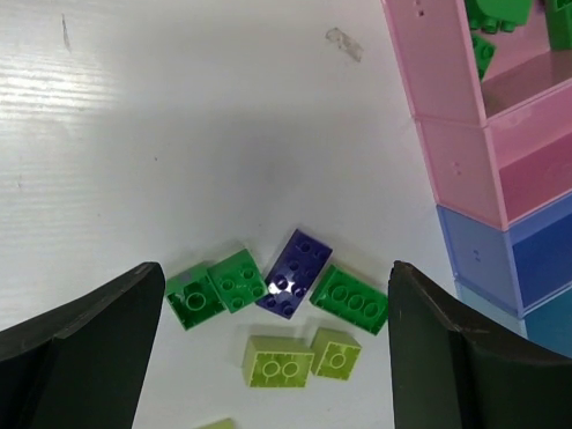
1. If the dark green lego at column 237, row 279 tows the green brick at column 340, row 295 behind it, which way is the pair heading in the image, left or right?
left
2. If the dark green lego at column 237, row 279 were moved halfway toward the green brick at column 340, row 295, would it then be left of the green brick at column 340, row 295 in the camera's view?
yes
